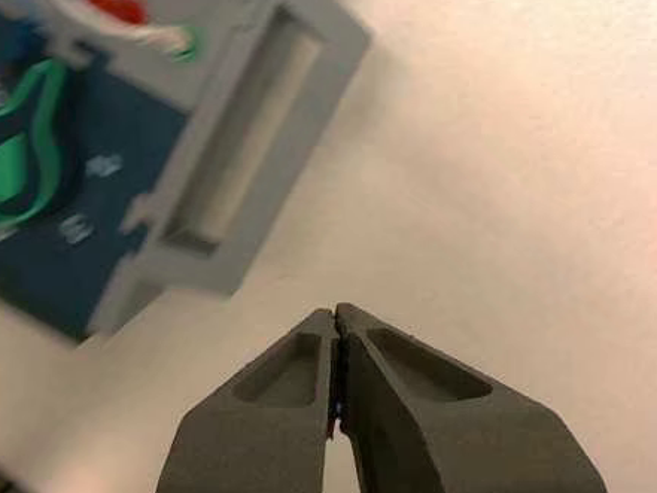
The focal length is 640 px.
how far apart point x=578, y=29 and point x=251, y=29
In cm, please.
roughly 17.1 centimetres
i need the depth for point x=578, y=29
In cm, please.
roughly 31.1 centimetres
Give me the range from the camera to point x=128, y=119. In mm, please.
roughly 242 millimetres
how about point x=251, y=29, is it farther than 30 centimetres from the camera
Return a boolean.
false
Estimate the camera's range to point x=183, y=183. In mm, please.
roughly 245 millimetres
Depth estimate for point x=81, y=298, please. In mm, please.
roughly 254 millimetres
